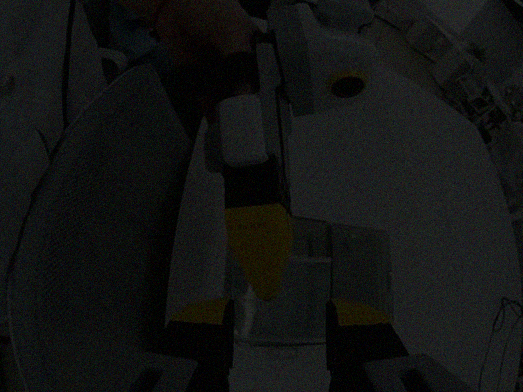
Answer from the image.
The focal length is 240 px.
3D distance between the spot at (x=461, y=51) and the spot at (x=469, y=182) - 3.436 m
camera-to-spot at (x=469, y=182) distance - 0.561 m
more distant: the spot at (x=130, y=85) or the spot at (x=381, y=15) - The spot at (x=381, y=15)
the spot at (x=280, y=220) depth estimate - 0.105 m
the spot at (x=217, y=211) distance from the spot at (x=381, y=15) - 5.171 m
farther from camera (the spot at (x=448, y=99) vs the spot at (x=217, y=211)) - The spot at (x=448, y=99)
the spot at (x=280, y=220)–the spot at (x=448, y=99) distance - 4.014 m
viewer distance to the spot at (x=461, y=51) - 2.135 m
